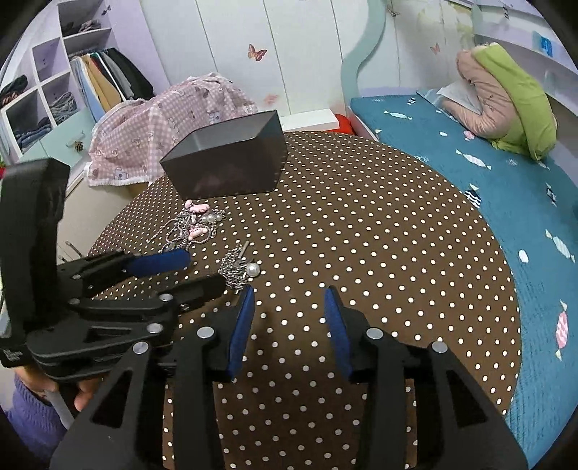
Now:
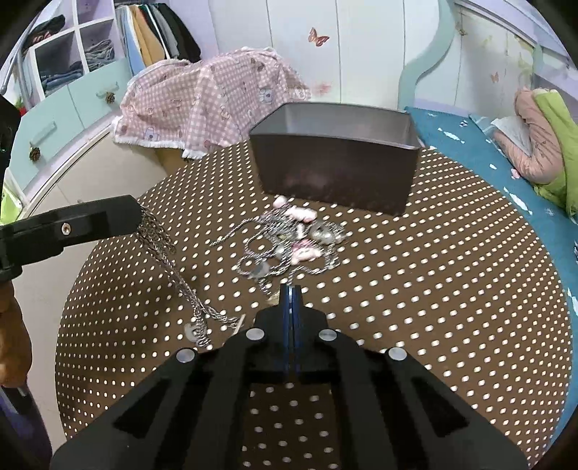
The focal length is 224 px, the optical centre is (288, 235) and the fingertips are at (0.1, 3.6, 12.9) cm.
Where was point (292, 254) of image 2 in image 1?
[188, 235]
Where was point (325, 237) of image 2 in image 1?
[210, 219]
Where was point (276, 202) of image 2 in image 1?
[186, 204]
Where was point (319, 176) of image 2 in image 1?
[215, 178]
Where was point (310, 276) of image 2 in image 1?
[199, 245]
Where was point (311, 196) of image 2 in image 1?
[211, 193]
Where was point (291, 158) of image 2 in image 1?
[194, 170]
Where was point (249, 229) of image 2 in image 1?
[170, 226]
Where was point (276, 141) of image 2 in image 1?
[181, 161]
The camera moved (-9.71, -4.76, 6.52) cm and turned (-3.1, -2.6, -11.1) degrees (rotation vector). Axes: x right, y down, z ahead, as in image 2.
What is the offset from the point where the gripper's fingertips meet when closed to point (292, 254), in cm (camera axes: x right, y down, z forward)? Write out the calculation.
In image 1: (188, 235)
Lens distortion: too large to triangulate
Depth ≈ 16.5 cm
Right of the camera = (x - centre x) × depth / focal length = (292 - 288) × 16.5 / 224 = 0.3 cm
Down from the camera = (y - centre y) × depth / focal length = (254 - 235) × 16.5 / 224 = 1.4 cm
From the fingertips = (right, down, depth) - fingertips = (0.3, 1.4, 16.5) - (0.1, 3.6, 12.9) = (0.2, -2.2, 3.6) cm
Would the fingertips close on that exact spot? no
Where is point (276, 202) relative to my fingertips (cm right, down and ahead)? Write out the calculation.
In image 1: (186, 204)
Lens distortion: too large to triangulate
Depth ≈ 20.1 cm
Right of the camera = (x - centre x) × depth / focal length = (276 - 288) × 20.1 / 224 = -1.1 cm
Down from the camera = (y - centre y) × depth / focal length = (202 - 235) × 20.1 / 224 = -3.0 cm
From the fingertips = (right, down, depth) - fingertips = (-1.1, -3.0, 20.1) - (0.1, 3.6, 12.9) = (-1.2, -6.6, 7.2) cm
Would the fingertips close on that exact spot? no
